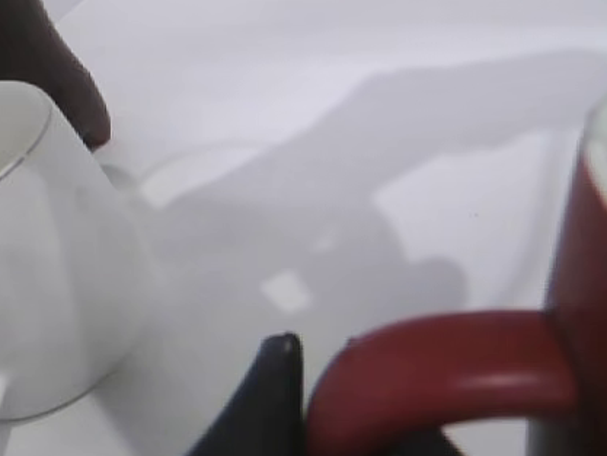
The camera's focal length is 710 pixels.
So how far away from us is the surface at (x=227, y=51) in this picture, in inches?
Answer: Its depth is about 16.6 inches.
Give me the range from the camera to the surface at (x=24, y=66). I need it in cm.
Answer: The camera is 33.1 centimeters from the surface at (x=24, y=66).
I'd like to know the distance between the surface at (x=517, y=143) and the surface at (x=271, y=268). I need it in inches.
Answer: It comes to 4.5 inches.
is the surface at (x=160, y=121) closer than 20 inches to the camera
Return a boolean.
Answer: true
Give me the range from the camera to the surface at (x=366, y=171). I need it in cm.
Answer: It's 30.8 centimeters away.
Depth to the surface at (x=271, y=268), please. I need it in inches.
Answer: Its depth is about 11.0 inches.
